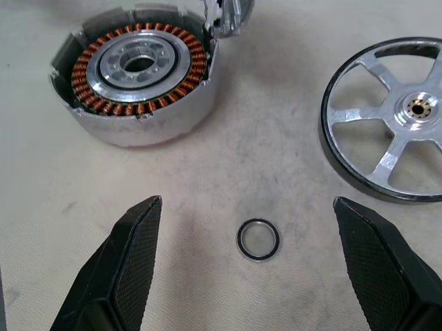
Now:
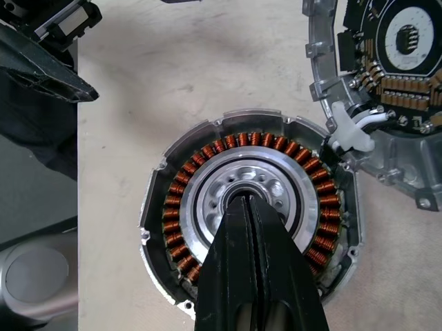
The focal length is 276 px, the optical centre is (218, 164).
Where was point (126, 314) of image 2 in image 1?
[48, 175]
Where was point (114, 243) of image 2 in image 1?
[33, 132]
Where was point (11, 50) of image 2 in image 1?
out of view
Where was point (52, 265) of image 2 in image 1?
out of view
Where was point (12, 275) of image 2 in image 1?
out of view
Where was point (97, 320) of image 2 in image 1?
[19, 184]
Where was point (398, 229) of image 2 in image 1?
[254, 95]
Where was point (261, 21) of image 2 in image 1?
out of view
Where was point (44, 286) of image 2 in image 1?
out of view
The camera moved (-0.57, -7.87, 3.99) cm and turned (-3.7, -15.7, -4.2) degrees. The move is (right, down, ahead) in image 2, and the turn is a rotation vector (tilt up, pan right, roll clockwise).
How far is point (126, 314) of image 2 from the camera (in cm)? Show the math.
Match in image 1: (48, 175)
Lens distortion: small
Corrected for the turn = (48, 175) rotated by (3.7, 15.7, 4.2) degrees = (139, 148)
Parallax in y = 148 − 314 = -166 px
Pixels from centre = 148 − 164 = -16 px
Depth = (focal length × move down − pixels from centre × move ahead) ÷ parallax = (276 × (-7.87) − (-16) × 3.99) ÷ (-166) = (-2172.12 − (-63.84)) ÷ (-166) = -2108.28 ÷ (-166) = 12.7 cm
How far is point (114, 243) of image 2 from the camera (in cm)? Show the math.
Match in image 1: (33, 132)
Lens distortion: small
Corrected for the turn = (33, 132) rotated by (3.7, 15.7, 4.2) degrees = (129, 110)
Parallax in y = 110 − 243 = -133 px
Pixels from centre = 110 − 164 = -54 px
Depth = (focal length × move down − pixels from centre × move ahead) ÷ parallax = (276 × (-7.87) − (-54) × 3.99) ÷ (-133) = (-2172.12 − (-215.46)) ÷ (-133) = -1956.66 ÷ (-133) = 14.7 cm
